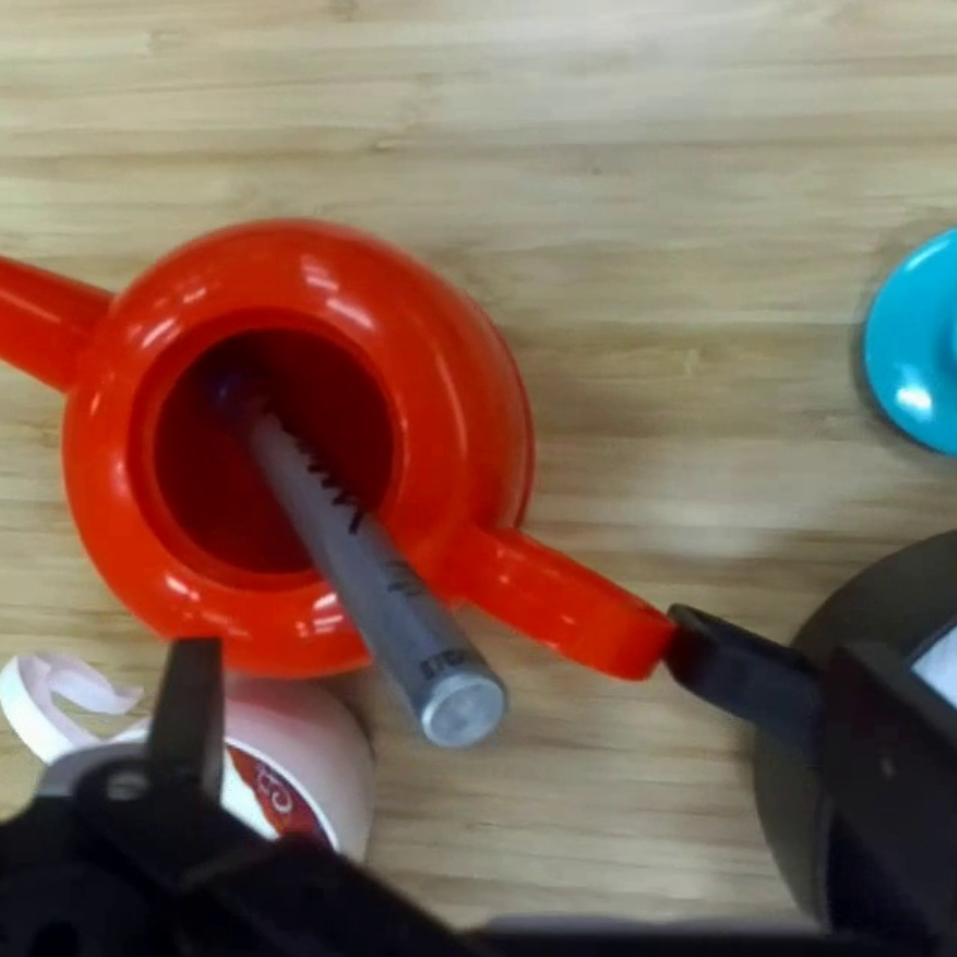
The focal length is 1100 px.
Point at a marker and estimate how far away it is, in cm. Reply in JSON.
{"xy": [420, 646], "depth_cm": 16.6}
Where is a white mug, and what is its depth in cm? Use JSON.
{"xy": [300, 766], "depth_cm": 23.3}
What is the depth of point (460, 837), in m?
0.308
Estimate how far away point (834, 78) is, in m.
0.272
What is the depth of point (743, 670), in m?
0.213
